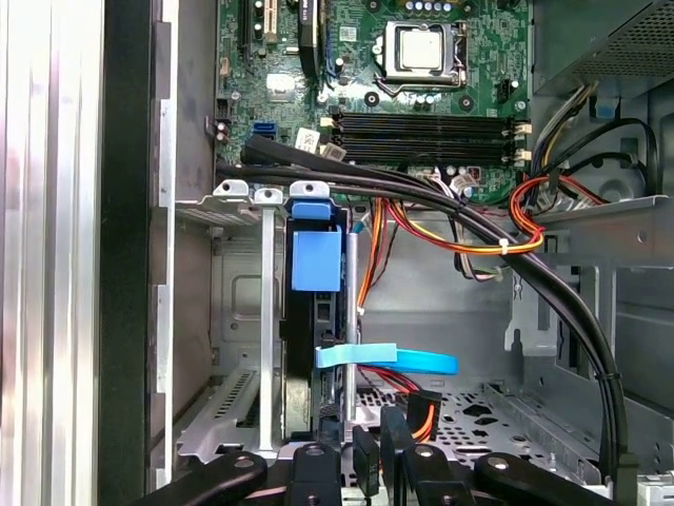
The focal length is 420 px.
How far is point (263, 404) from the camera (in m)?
0.184
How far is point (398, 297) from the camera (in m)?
0.339
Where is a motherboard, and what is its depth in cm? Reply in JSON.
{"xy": [398, 84], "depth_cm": 32.3}
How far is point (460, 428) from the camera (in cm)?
26.4
